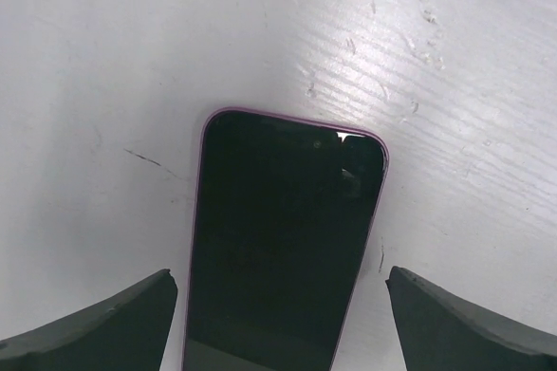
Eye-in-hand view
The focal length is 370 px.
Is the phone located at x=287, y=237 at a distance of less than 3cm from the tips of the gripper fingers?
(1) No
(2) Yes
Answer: 2
